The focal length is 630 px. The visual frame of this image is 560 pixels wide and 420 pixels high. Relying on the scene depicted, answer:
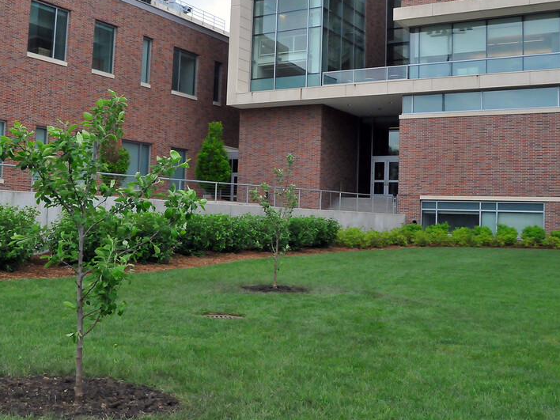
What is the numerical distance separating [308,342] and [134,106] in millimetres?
22370

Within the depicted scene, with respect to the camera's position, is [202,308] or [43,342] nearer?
[43,342]

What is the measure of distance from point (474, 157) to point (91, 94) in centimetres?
1640

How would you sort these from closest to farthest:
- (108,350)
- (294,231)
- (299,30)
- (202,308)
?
(108,350)
(202,308)
(294,231)
(299,30)

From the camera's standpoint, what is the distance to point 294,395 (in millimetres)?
4938

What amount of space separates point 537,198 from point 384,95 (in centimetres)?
801

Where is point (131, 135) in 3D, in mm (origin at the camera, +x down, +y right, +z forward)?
(-3256, -6495, 27350)

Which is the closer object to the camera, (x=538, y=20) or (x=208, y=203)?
(x=208, y=203)

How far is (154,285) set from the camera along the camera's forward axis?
35.7 feet

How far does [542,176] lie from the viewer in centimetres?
2596

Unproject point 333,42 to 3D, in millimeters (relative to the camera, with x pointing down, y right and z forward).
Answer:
(-8100, 2577, 30188)

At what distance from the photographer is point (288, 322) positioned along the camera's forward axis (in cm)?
809

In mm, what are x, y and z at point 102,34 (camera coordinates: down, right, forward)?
(-7416, -7501, 26356)

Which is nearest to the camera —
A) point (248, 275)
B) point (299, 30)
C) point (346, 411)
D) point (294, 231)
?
point (346, 411)

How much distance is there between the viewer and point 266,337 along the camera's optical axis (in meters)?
7.18

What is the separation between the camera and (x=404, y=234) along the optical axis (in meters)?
24.7

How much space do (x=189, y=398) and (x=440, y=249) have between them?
18478 millimetres

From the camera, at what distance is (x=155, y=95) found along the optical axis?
28.5m

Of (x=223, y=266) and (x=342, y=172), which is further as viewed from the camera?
(x=342, y=172)

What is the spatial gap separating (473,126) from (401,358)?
22.6 meters

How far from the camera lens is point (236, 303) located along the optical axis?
9.45 meters

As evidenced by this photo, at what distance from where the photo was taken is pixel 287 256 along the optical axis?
17.7 metres

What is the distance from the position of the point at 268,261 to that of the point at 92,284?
442 inches
